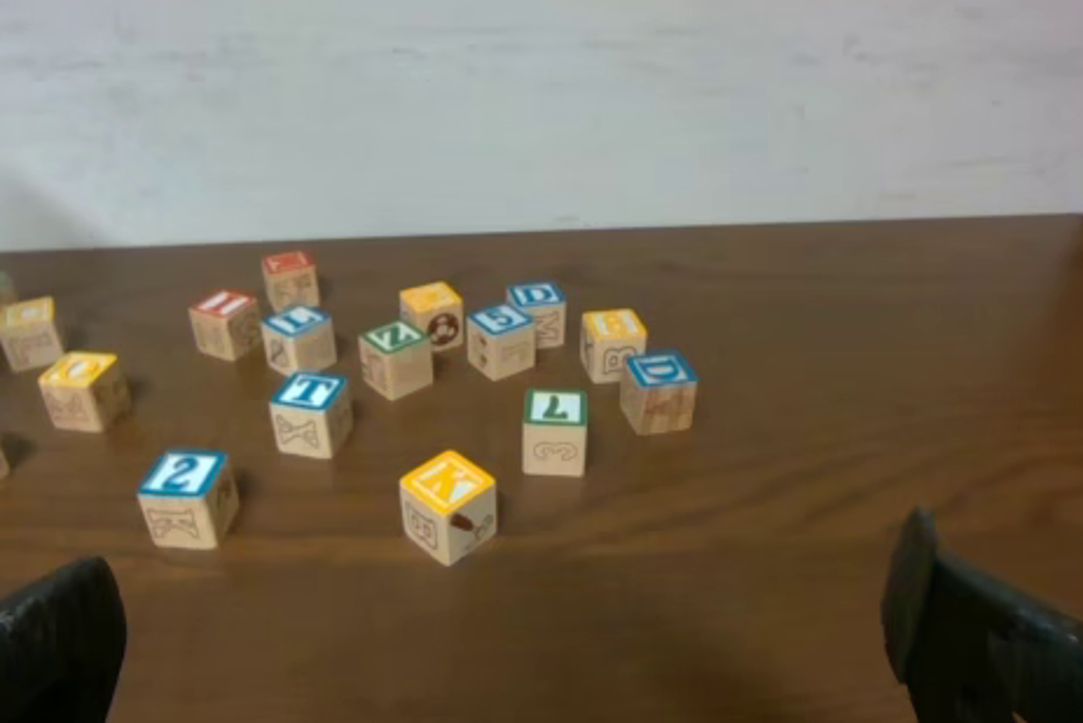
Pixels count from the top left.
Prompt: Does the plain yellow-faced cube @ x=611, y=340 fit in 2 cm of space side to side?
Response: No.

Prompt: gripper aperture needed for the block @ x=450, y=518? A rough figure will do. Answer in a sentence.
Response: Measured across, the block @ x=450, y=518 comes to 4 cm.

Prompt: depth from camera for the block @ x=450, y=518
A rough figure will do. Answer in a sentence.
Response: Looking through the camera, the block @ x=450, y=518 is about 30 cm away.

